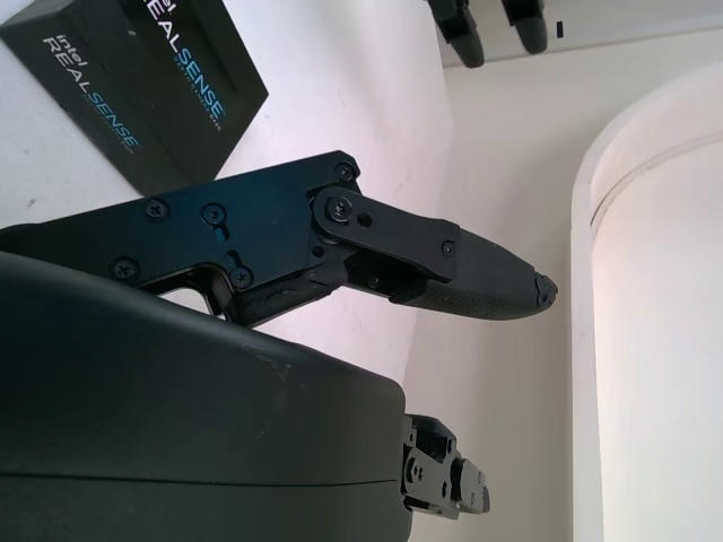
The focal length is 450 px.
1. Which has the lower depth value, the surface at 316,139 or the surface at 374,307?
The surface at 316,139.
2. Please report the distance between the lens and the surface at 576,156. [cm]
107.4 centimetres.
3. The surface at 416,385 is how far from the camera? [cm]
91.3 centimetres.
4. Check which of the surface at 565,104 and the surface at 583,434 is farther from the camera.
The surface at 565,104.
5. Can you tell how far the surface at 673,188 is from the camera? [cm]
95.8 centimetres.
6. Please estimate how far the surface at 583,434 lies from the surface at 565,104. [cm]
86.4 centimetres.
